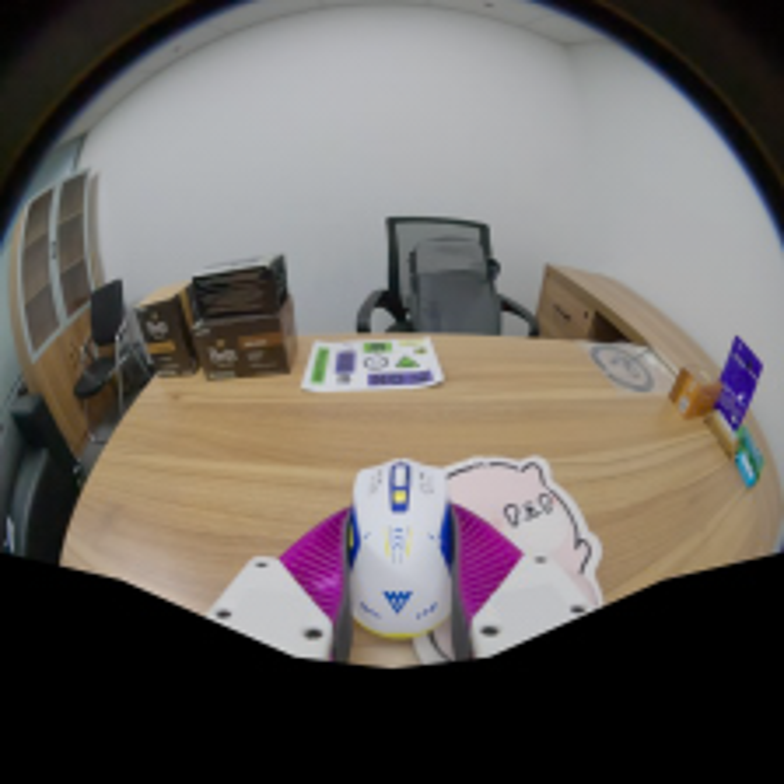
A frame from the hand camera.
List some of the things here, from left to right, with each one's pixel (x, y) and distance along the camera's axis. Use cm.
1. brown cardboard box: [166, 316]; 37.9 cm
2. black box: [232, 288]; 37.2 cm
3. brown cardboard box: [246, 344]; 41.2 cm
4. white sticker sheet: [400, 362]; 48.1 cm
5. black office chair: [442, 271]; 104.2 cm
6. pink cartoon mouse pad: [523, 502]; 27.6 cm
7. wooden cabinet: [565, 309]; 107.8 cm

